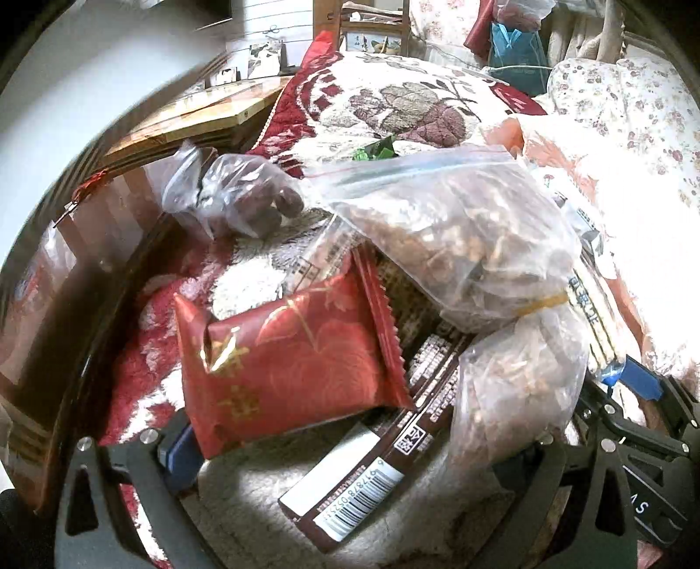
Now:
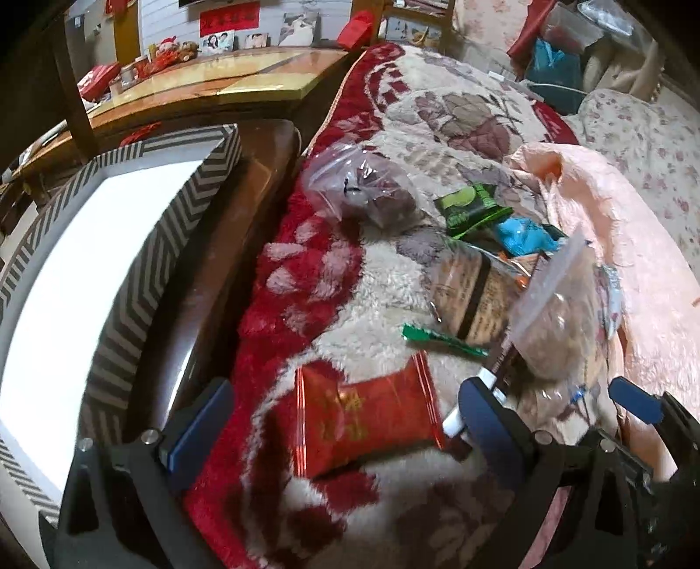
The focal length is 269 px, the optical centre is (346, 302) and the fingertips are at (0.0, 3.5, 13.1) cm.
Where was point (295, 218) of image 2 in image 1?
[184, 250]
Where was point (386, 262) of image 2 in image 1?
[242, 281]
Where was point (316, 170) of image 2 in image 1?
[167, 189]
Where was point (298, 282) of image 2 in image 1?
[157, 316]
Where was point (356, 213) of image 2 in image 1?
[222, 228]
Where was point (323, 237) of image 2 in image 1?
[197, 263]
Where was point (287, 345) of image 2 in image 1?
[142, 387]
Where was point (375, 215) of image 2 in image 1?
[241, 223]
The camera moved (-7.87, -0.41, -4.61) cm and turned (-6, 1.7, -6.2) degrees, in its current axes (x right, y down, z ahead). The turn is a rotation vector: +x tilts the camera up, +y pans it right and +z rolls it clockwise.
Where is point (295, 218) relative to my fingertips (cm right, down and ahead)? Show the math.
Match in image 1: (184, 250)
Lens distortion: too large to triangulate
Estimated depth ≈ 21.3 cm
Right of the camera ≈ -4.2 cm
Down from the camera ≈ -7.0 cm
From the fingertips = (right, down, depth) - fingertips = (-4.2, -7.0, 21.3) - (0.0, 3.5, 13.1) = (-4.2, -10.5, 8.2) cm
Would the fingertips close on that exact spot? no
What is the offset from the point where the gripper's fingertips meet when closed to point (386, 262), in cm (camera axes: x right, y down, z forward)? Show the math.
Match in image 1: (242, 281)
Lens distortion: small
Corrected for the turn = (242, 281) rotated by (6, -1.7, 6.2) degrees = (235, 240)
Shift in x = 235 - 386 = -151 px
Pixels from centre = 235 - 346 = -111 px
Depth = (focal length × move right - pixels from centre × move ahead) / shift = (269 × (-7.87) - (-111) × (-4.61)) / (-151) = (-2117.03 - 511.71) / (-151) = -2628.74 / (-151) = 17.4 cm
Right of the camera = (x - centre x) × depth / focal length = (386 - 346) × 17.4 / 269 = 2.6 cm
Down from the camera = (y - centre y) × depth / focal length = (262 - 302) × 17.4 / 269 = -2.6 cm
From the fingertips = (right, down, depth) - fingertips = (2.6, -2.6, 17.4) - (0.0, 3.5, 13.1) = (2.6, -6.1, 4.3) cm
Would the fingertips close on that exact spot? no
